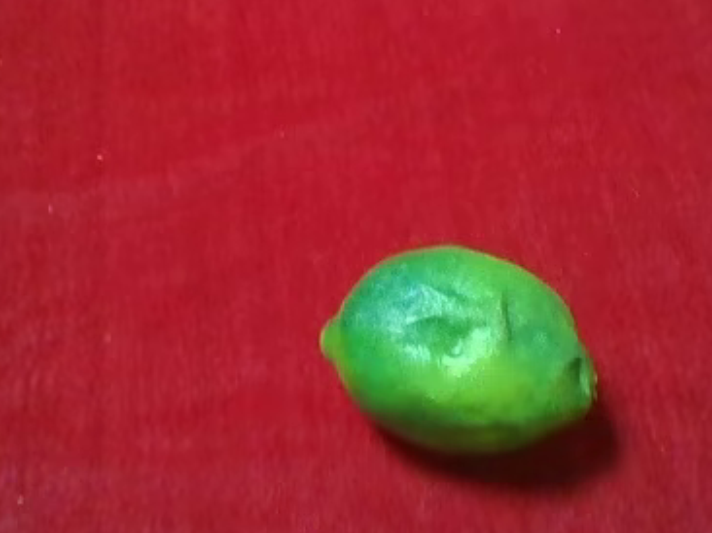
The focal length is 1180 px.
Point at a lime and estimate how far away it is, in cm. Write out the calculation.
Location: (452, 345)
Edges: (356, 402), (561, 299)
Size in pixels = √((561 − 356)² + (402 − 299)²) = 229 px
Real size ≈ 7.2 cm
Depth = focal length × real size ÷ size in pixels = 1180 × 7.2 ÷ 229 = 37.1 cm
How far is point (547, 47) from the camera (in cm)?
49.8
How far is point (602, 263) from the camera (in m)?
0.437
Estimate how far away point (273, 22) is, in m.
0.508
